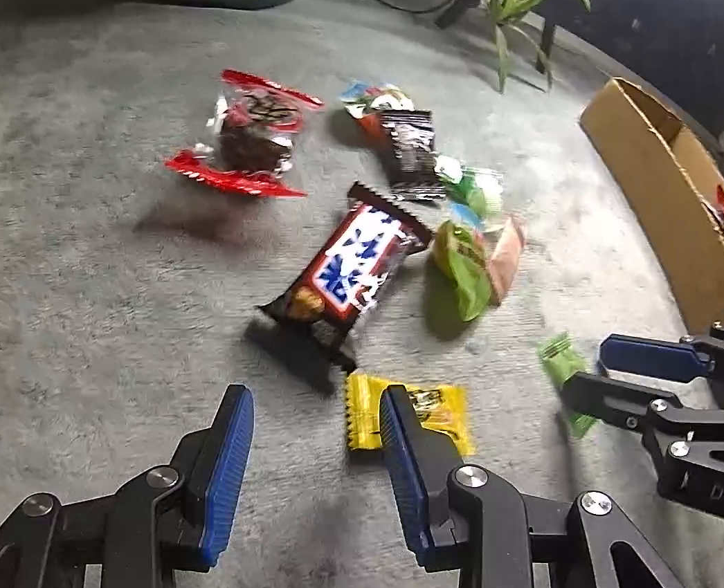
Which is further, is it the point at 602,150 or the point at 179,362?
the point at 602,150

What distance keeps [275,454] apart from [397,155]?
15.0 cm

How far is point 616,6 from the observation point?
46.3 cm

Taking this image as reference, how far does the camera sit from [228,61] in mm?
219

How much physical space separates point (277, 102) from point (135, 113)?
0.244 feet

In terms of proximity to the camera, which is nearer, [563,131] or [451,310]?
[451,310]

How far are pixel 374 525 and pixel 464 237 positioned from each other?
0.385 ft

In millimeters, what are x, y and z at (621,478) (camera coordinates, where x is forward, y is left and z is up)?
(171, -133, -92)

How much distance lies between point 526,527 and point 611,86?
380 millimetres

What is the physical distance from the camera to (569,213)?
259 mm

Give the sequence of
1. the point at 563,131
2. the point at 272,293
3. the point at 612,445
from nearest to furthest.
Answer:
the point at 272,293, the point at 612,445, the point at 563,131

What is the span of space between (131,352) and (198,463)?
0.064m

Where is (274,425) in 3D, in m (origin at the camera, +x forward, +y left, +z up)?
(0.133, 0.028, -0.043)

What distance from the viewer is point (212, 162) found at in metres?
0.173

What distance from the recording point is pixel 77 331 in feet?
0.398

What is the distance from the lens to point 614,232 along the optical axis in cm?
27.4

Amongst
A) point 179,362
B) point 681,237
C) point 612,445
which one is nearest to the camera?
point 179,362

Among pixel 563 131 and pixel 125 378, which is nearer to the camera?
pixel 125 378

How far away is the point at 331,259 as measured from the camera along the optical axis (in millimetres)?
149

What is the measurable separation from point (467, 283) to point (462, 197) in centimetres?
6.9

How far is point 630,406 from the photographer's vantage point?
0.473 feet

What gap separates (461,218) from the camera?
0.181m

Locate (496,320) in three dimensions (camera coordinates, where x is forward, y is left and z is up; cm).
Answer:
(18.8, -6.2, -1.2)
